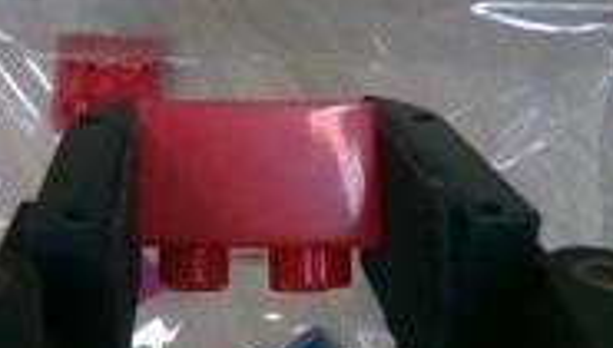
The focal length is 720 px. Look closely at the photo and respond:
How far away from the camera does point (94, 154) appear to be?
0.085 metres

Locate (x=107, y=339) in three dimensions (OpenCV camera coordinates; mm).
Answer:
(-21, 17, 75)

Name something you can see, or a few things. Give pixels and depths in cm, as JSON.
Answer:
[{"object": "smooth red block", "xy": [253, 170], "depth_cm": 9.6}]

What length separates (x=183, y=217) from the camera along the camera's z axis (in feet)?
0.308

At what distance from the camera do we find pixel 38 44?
22.9cm

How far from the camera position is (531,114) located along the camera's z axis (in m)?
0.246

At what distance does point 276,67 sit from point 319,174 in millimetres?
145

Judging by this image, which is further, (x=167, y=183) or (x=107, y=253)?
(x=167, y=183)

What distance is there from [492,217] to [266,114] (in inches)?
1.32

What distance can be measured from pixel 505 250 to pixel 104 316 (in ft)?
0.136

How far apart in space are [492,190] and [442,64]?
16.6 cm

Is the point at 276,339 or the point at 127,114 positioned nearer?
the point at 127,114

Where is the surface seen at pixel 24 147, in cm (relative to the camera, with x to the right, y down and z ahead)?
(-9.5, -0.9, 23.3)

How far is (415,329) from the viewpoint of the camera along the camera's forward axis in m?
0.088

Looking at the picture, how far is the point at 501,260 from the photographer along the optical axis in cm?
7.8

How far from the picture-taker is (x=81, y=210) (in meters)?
0.074

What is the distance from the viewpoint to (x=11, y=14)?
8.95 inches

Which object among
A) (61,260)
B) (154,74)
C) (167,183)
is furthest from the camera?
(154,74)
